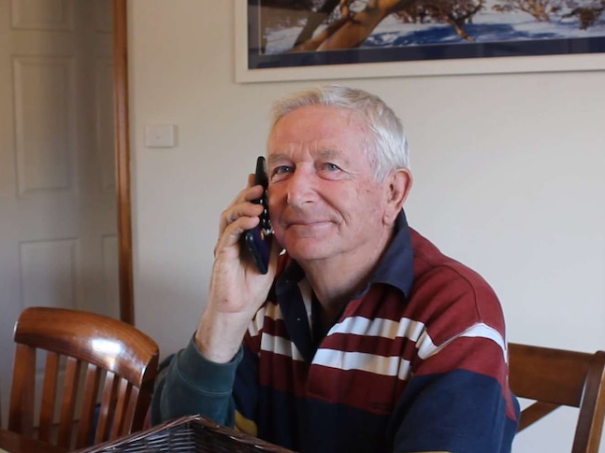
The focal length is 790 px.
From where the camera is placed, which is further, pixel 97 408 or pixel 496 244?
pixel 97 408

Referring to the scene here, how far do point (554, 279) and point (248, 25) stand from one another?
1202 millimetres

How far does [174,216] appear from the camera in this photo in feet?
8.81

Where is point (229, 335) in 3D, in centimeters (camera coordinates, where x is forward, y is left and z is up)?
(123, 11, -17)

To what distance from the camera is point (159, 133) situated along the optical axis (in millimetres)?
2673

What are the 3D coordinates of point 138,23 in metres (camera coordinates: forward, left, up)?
(2.69, 0.56, 0.70)

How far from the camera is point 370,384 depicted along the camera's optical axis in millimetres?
1127

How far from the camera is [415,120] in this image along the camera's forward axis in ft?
7.31

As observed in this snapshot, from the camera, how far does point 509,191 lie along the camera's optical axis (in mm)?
2121

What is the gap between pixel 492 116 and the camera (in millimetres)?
2128

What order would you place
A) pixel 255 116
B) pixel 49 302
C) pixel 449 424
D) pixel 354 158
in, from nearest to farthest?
pixel 449 424
pixel 354 158
pixel 255 116
pixel 49 302

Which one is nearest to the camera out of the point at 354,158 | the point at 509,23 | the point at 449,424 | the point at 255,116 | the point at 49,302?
the point at 449,424

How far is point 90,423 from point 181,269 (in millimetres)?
1207

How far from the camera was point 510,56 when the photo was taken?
2083 mm

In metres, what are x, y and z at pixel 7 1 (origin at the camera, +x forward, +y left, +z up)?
(3.03, 1.15, 0.88)

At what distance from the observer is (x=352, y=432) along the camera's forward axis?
3.77 ft

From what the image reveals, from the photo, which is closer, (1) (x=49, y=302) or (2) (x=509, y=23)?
(2) (x=509, y=23)

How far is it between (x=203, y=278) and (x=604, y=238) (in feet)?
4.15

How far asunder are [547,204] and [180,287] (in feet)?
4.11

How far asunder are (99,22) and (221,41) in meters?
0.98

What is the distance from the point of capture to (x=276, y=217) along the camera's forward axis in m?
1.21

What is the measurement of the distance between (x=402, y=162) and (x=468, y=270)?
0.19 m
